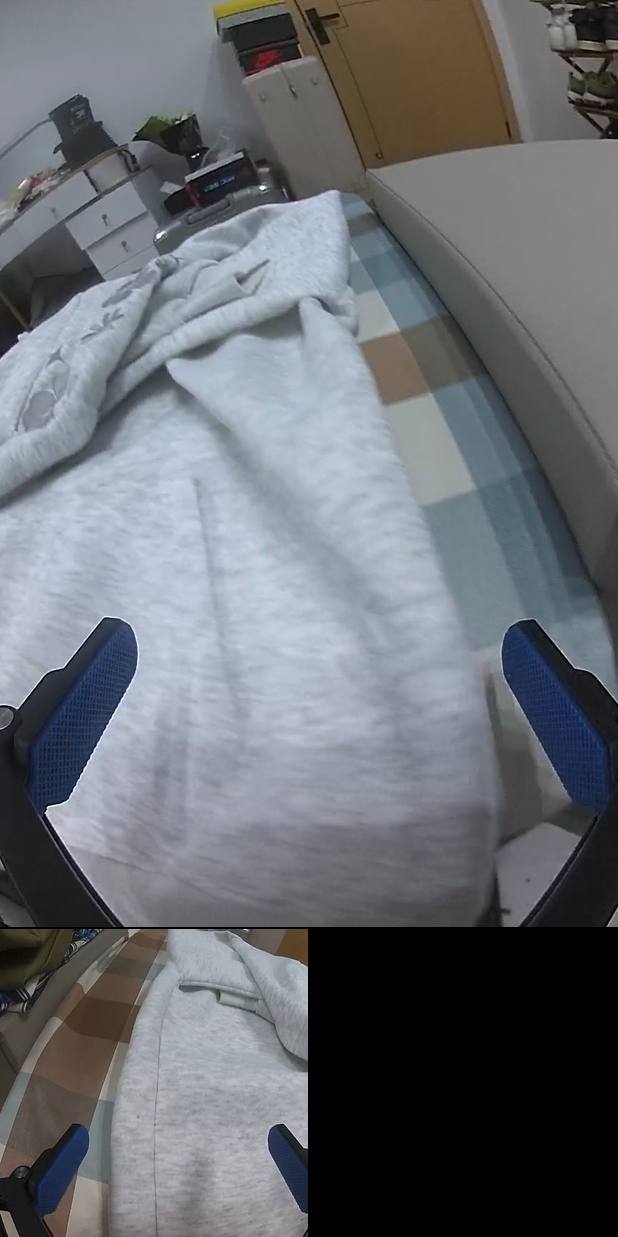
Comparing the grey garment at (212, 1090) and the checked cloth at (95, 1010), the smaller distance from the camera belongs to the grey garment.
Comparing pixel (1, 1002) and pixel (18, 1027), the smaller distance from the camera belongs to pixel (1, 1002).
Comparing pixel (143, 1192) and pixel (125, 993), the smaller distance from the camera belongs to pixel (143, 1192).
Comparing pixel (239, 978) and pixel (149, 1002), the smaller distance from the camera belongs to pixel (149, 1002).
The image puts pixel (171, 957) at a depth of 269 millimeters.
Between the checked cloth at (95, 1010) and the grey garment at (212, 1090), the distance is 147 millimeters.
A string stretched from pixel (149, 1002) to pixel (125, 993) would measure 65 millimeters.
